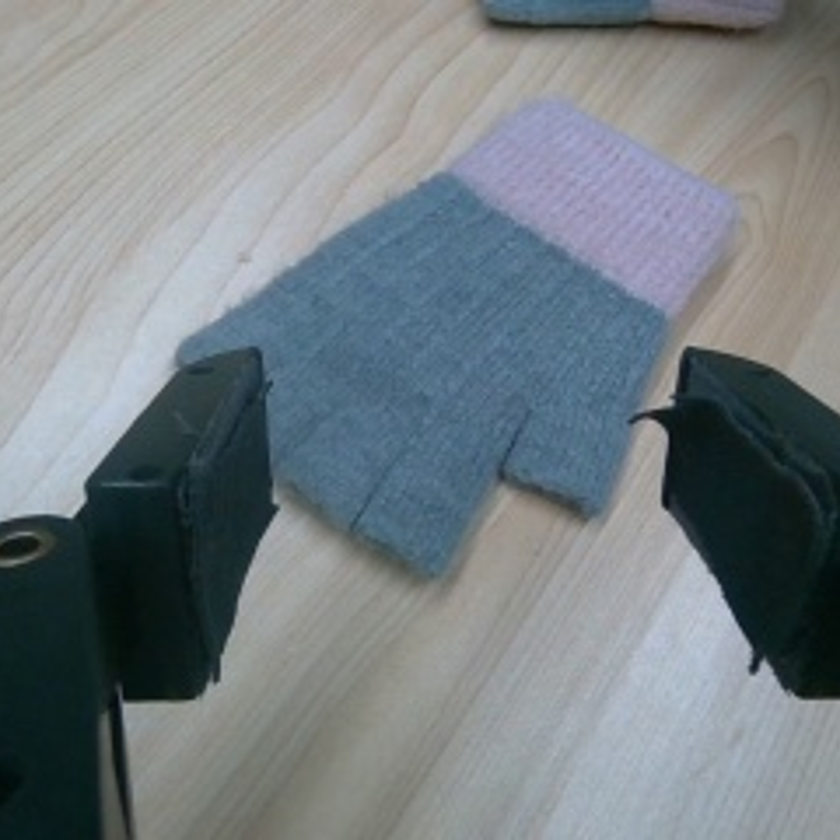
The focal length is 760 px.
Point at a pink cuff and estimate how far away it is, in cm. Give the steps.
Pixel: (635, 215)
Edge pixels: (489, 137), (715, 263)
Apparent size = sqrt((715 - 489)^2 + (263 - 137)^2) = 259 px
True size ≈ 8.0 cm
Distance = focal length * true size / apparent size = 760 * 8.0 / 259 = 23.5 cm
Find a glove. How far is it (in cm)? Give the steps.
Pixel: (460, 337)
Edge pixels: (398, 200), (608, 497)
Apparent size = sqrt((608 - 398)^2 + (497 - 200)^2) = 364 px
True size ≈ 10.6 cm
Distance = focal length * true size / apparent size = 760 * 10.6 / 364 = 22.1 cm
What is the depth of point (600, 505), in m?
0.196
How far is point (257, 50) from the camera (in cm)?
26.8
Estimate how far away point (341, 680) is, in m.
0.175
